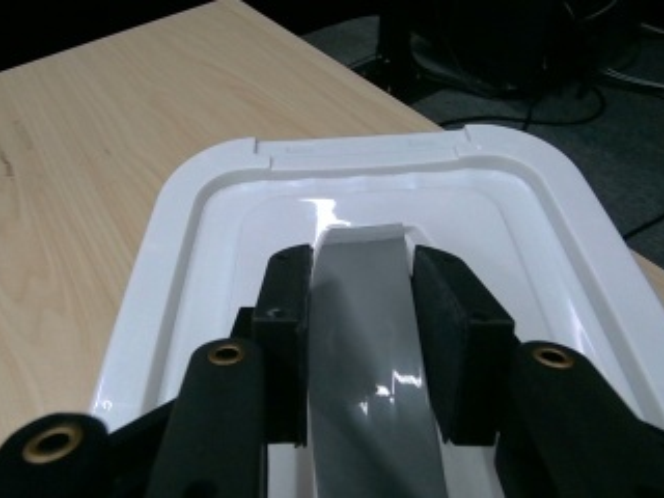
<question>Can you tell how far the spot at pixel column 366, row 121 is from the camera? No need to be exact.</question>
<answer>approx. 17 in</answer>
<question>How far is the white lid at column 189, row 227 from me, looking through this camera? No need to be exact.</question>
<answer>approx. 7 in</answer>
<question>What's the front-to-back distance from the spot at pixel column 559, row 162 to the spot at pixel column 584, row 167, relative to the camera? No need to be exact.</question>
<answer>approx. 47 in</answer>
<question>What depth does the camera see the spot at pixel column 59, row 312 at? No need to be exact.</question>
<answer>approx. 12 in</answer>
<question>how far is the spot at pixel column 210, row 272 from the spot at pixel column 366, row 121 in real life
No need to be exact.</question>
<answer>approx. 12 in</answer>
<question>The spot at pixel column 210, row 272 vs the spot at pixel column 397, row 384: how much deeper into the scene is the first? No need to be exact.</question>
<answer>approx. 3 in</answer>
<question>What's the z-distance of the spot at pixel column 71, row 162 from the camera? No need to be exact.</question>
<answer>approx. 16 in</answer>
